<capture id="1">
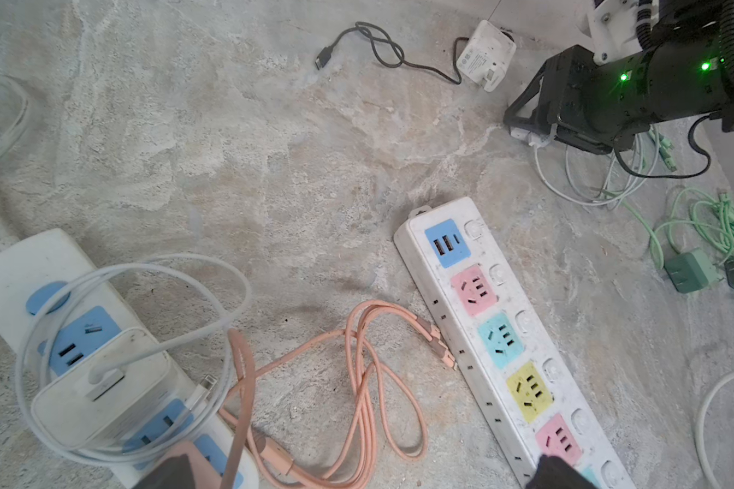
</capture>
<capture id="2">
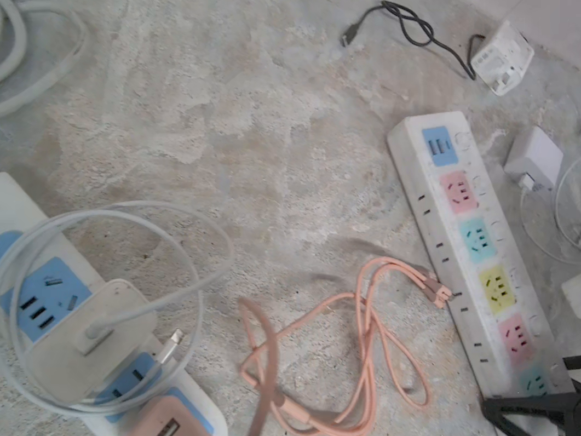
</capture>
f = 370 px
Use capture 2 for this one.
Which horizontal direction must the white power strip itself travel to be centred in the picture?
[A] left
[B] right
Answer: A
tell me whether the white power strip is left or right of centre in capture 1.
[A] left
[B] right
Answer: B
